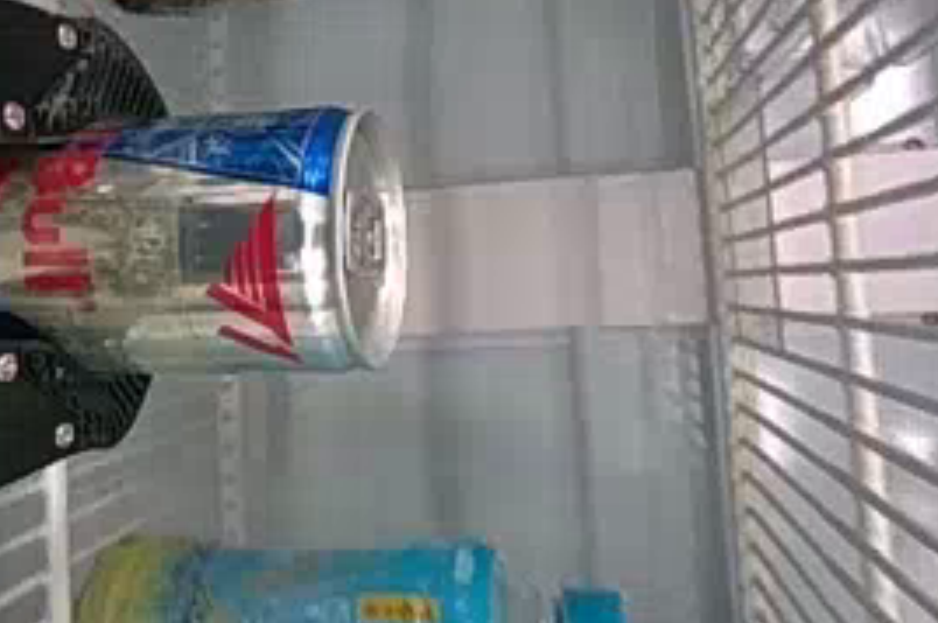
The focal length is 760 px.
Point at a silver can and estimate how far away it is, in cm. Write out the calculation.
Pixel: (194, 239)
Endpoints: (194, 120), (194, 369)
Size in the image = 369 − 120 = 249 px
Actual size ≈ 4.6 cm
Depth = focal length × actual size / size in the image = 760 × 4.6 / 249 = 14.0 cm
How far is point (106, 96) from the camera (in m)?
0.163
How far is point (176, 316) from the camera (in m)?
0.135
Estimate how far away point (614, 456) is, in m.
0.425
